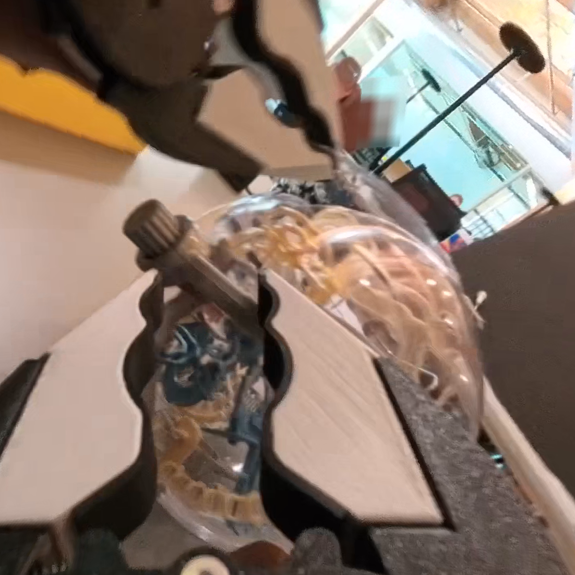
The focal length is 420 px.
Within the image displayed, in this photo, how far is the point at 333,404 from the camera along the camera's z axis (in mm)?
84

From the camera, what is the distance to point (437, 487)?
0.232 feet

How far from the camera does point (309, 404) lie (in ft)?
0.274

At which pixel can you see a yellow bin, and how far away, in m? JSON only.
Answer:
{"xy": [41, 97], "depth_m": 0.363}

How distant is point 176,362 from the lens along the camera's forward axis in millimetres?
147

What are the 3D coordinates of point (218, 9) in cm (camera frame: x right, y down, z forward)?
(-2.3, -8.6, 13.6)

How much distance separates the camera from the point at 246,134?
16.7 cm

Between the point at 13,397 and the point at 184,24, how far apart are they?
0.116m

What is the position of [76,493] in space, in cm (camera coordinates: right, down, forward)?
(-3.3, 3.3, 5.9)

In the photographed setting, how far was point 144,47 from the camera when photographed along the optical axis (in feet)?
0.397

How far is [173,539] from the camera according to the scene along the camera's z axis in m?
0.229

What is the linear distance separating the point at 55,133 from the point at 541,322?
0.562 metres

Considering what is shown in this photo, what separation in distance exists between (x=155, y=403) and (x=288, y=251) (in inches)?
3.05

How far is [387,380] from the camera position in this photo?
0.305ft

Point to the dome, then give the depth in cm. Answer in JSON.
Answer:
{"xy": [394, 303], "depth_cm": 16.9}

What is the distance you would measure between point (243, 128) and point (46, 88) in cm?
30.2
